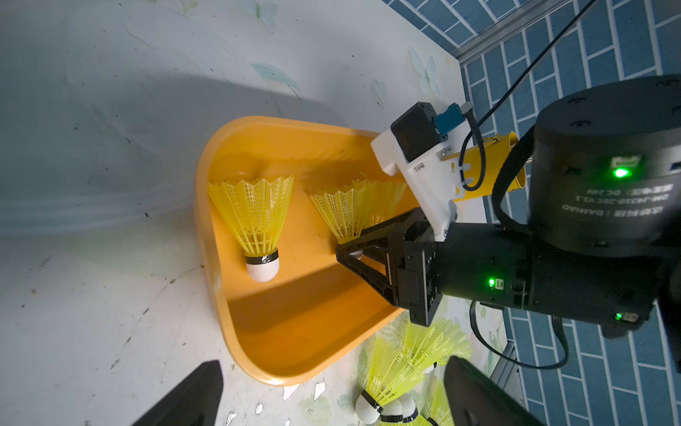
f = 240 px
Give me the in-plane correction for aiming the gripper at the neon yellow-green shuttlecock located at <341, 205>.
0.8 cm right, 0.3 cm up.
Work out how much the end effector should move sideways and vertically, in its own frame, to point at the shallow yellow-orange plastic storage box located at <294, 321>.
3.6 cm left, 8.6 cm down.
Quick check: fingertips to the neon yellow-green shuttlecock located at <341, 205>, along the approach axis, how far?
14.9 cm.
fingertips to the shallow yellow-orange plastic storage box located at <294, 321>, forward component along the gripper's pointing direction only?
9.9 cm.
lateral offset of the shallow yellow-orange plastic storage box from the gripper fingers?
3.6 cm left.
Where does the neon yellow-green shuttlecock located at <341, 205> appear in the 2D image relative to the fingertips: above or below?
Above.
